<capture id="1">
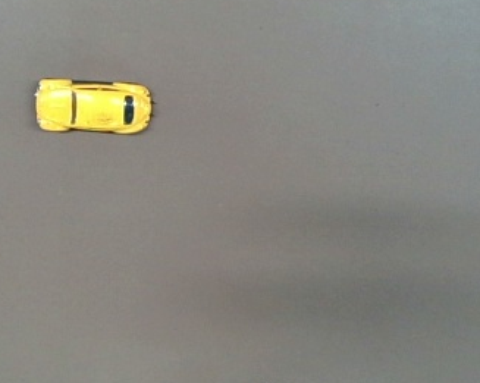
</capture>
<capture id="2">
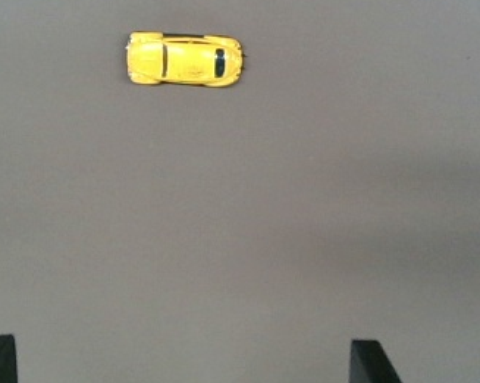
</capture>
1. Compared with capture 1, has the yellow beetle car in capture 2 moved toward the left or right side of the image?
right
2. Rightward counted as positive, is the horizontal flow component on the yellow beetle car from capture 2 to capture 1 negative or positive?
negative
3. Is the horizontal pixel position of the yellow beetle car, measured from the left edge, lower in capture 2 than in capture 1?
no
